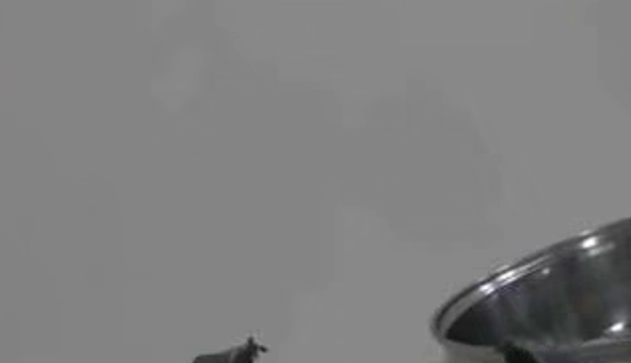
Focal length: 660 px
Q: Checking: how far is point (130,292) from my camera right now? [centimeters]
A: 68.4 cm
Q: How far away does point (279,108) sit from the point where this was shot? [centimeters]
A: 68.4 cm
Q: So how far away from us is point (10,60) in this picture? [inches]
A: 26.6 in
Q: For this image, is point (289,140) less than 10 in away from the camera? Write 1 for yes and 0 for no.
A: 0
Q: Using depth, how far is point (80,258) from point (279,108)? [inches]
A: 10.1 in
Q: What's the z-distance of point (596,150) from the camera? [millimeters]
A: 675 mm
